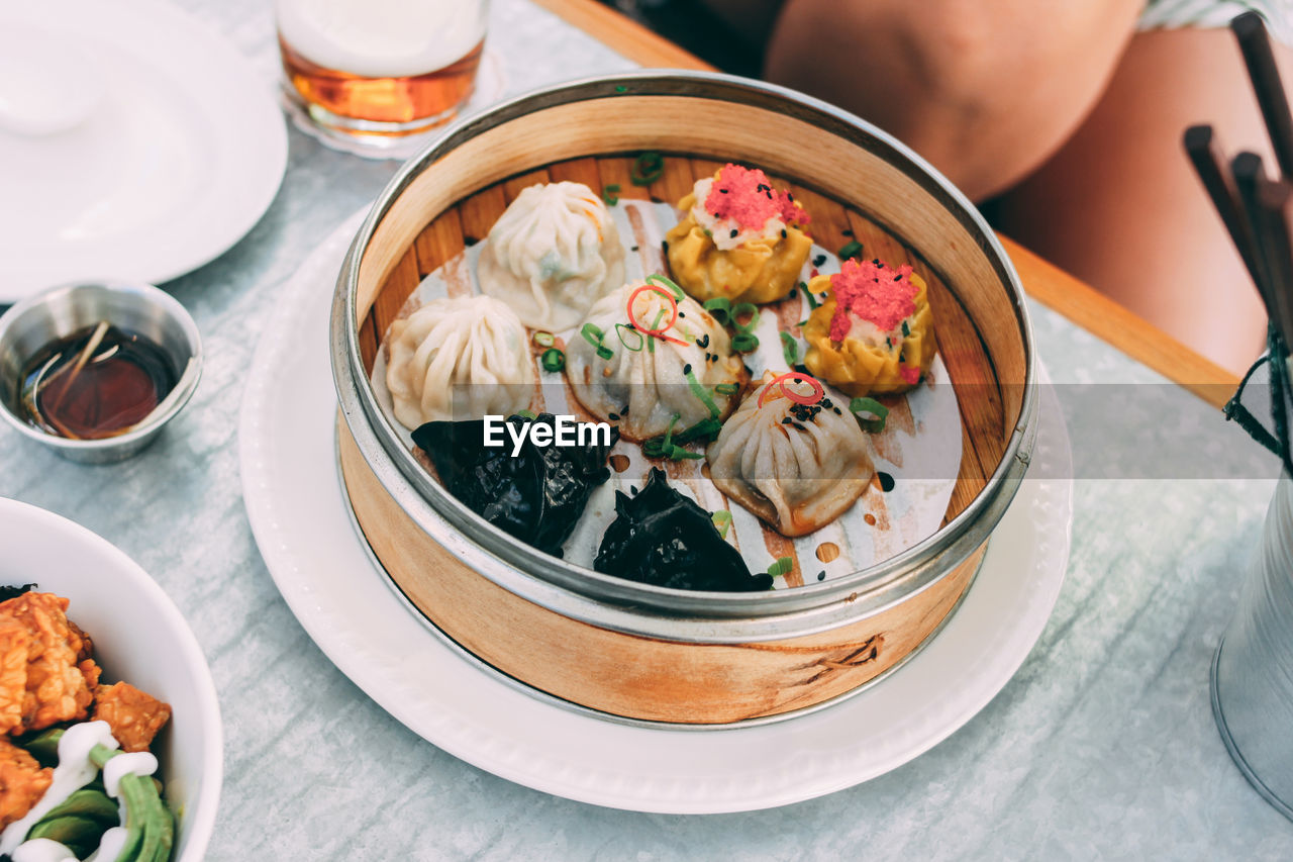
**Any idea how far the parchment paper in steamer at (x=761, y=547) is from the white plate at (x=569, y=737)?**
It's about 0.08 m.

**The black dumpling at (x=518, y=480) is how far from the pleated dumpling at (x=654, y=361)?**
Roughly 0.07 m.

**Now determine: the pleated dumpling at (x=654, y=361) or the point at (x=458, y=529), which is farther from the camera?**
The pleated dumpling at (x=654, y=361).

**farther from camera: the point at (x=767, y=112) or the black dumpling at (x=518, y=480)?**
The point at (x=767, y=112) is further.

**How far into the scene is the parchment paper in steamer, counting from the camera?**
It's 0.48 m away.

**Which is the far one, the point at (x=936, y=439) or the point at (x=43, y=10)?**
The point at (x=43, y=10) is the more distant one.

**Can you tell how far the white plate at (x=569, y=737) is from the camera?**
The depth is 0.44 m.

